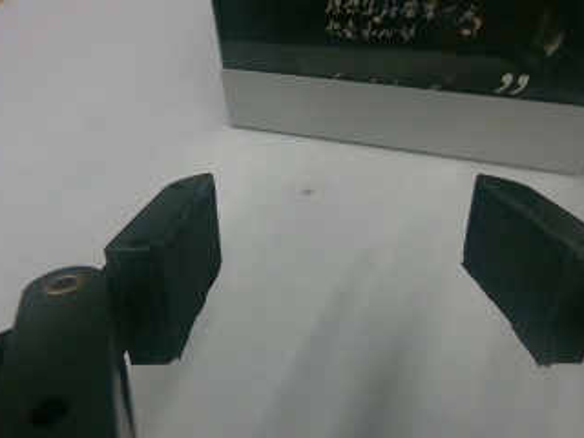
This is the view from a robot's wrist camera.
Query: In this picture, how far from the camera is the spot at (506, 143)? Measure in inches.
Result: That's 6.3 inches.
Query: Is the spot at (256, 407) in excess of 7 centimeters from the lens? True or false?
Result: true
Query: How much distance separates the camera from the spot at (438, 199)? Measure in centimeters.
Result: That's 16.1 centimeters.
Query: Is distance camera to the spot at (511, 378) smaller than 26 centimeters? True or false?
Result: true
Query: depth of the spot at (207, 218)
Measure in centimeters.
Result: 9.6 centimeters, roughly.
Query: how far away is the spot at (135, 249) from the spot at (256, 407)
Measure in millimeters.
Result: Approximately 78 millimeters.
